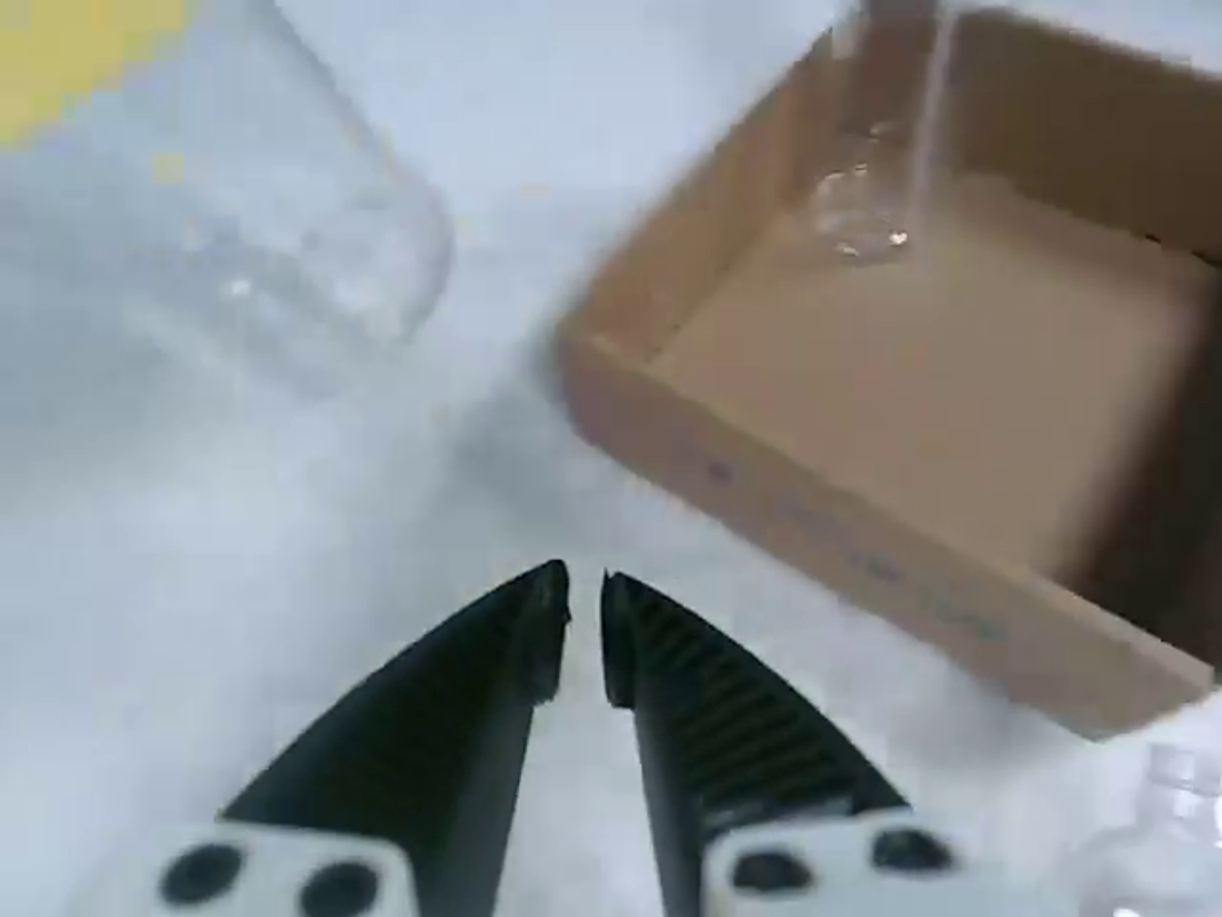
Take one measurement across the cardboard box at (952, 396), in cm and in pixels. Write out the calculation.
Physical size ≈ 17.4 cm
Edges: (837, 589), (1154, 62)
Size in pixels = √((1154 − 837)² + (589 − 62)²) = 615 px
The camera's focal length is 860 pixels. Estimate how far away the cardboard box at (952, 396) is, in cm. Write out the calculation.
Distance = focal length × physical size / size in pixels = 860 × 17.4 / 615 = 24.3 cm
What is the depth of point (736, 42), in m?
0.338
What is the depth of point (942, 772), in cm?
20.2
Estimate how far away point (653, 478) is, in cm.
24.3
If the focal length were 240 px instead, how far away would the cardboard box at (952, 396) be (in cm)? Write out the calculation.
Distance = focal length × physical size / size in pixels = 240 × 17.4 / 615 = 6.8 cm
